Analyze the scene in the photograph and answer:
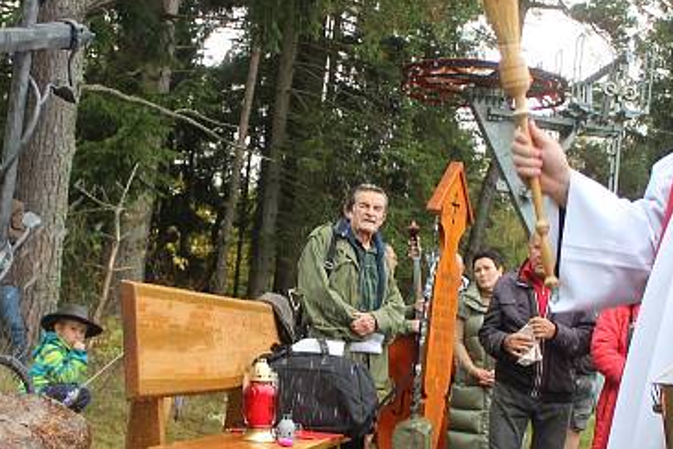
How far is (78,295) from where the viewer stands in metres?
15.9

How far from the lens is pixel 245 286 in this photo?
26.2 metres

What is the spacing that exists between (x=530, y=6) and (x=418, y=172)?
571cm

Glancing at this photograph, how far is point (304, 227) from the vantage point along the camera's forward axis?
22.0 metres

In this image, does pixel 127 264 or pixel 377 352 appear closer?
pixel 377 352

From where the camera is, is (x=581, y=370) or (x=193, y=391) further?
(x=581, y=370)

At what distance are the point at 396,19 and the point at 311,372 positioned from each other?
9526 millimetres

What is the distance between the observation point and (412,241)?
9915mm

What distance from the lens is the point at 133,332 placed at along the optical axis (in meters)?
4.69

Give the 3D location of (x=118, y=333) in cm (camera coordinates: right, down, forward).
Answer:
(-219, 110, 1261)

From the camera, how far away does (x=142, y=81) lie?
15017 mm

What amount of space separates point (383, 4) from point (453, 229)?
5.84m

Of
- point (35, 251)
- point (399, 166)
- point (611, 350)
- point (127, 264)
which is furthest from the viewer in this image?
point (399, 166)

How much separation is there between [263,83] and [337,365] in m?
17.0

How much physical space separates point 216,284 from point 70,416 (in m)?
17.4

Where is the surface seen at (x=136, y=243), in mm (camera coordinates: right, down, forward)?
(-2376, 232, 14949)

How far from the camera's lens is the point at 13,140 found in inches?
124

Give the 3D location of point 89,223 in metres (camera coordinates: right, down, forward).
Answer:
(-3.18, -0.01, 16.17)

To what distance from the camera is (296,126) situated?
22.3m

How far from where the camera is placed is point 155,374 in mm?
4834

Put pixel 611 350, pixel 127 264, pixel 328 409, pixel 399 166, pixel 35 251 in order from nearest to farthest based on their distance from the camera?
1. pixel 328 409
2. pixel 611 350
3. pixel 35 251
4. pixel 127 264
5. pixel 399 166

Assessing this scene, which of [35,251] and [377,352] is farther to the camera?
[35,251]

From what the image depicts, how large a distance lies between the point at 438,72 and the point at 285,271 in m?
7.89
